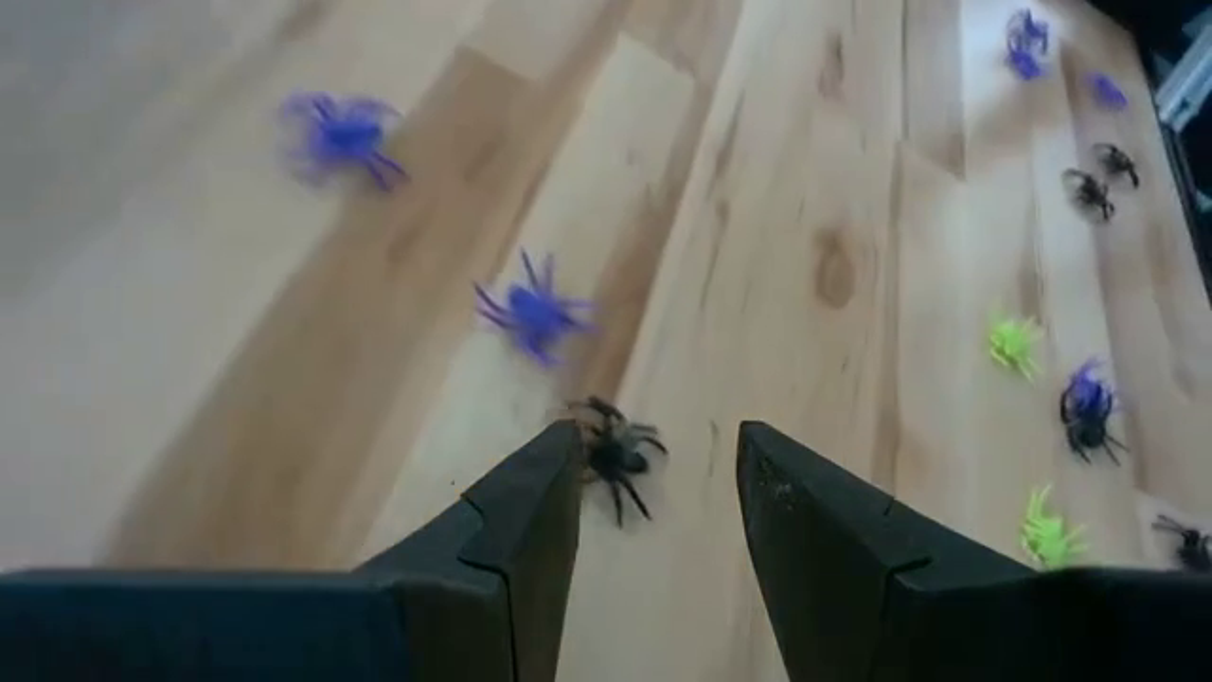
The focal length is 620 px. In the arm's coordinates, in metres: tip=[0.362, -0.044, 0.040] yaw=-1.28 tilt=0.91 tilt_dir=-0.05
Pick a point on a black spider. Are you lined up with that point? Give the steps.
Black spider: pixel (614, 451)
Where the gripper would land if lowered vertically: (568, 515)
Error right in the picture ≈ 0.011 m
Error up in the picture ≈ 0.017 m
Picture right, in the arm's axes = (cos(yaw), sin(yaw)) = (cos(-1.28), sin(-1.28)) = (0.287, -0.958)
Picture up, in the arm's axes = (-sin(yaw), cos(yaw)) = (0.958, 0.287)
Move = error right × picture right + error up × picture up = 0.011 × (0.287, -0.958) + 0.017 × (0.958, 0.287) = (0.019, -0.006) m
New position = tip + move = (0.362, -0.044) + (0.019, -0.006) = (0.381, -0.050) m
Distance to move = √(0.019² + (-0.006)²) = 0.01992 m
Lined up (within 0.02 m)? 0.01992 < 0.02, so yes
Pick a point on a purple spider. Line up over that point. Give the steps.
Purple spider: pixel (534, 311)
Where the gripper would land if lowered vertically: (568, 515)
Error right in the picture ≈ -0.013 m
Error up in the picture ≈ 0.054 m
Picture right, in the arm's axes = (cos(yaw), sin(yaw)) = (cos(-1.28), sin(-1.28)) = (0.287, -0.958)
Picture up, in the arm's axes = (-sin(yaw), cos(yaw)) = (0.958, 0.287)
Move = error right × picture right + error up × picture up = -0.013 × (0.287, -0.958) + 0.054 × (0.958, 0.287) = (0.048, 0.028) m
New position = tip + move = (0.362, -0.044) + (0.048, 0.028) = (0.410, -0.016) m
Distance to move = √(0.048² + 0.028²) = 0.056 m
Lined up before moving (within 0.02 m)? 0.056 ≥ 0.02, so no
